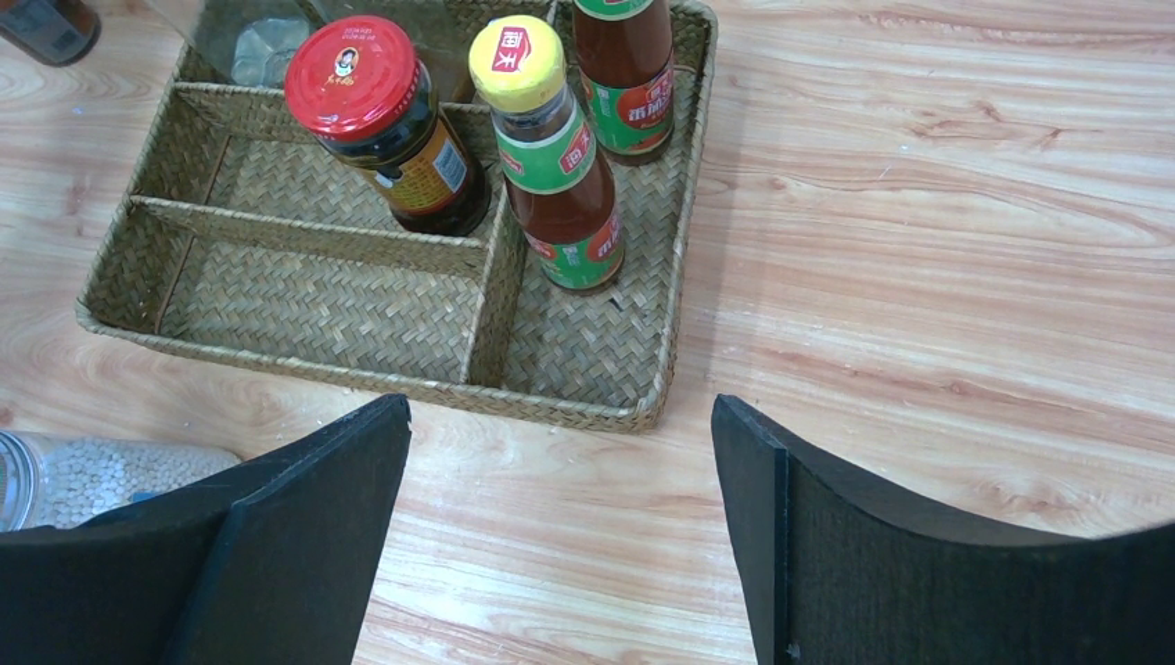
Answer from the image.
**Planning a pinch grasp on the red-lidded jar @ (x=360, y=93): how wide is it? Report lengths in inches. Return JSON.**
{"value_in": 2.2}

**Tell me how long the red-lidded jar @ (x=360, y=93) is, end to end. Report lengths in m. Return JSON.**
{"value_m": 0.137}

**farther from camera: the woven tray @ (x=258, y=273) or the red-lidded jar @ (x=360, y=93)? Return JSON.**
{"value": "woven tray"}

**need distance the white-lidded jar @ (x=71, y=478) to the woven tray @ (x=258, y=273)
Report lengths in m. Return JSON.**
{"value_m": 0.183}

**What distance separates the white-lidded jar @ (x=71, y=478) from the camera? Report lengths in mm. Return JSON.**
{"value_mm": 266}

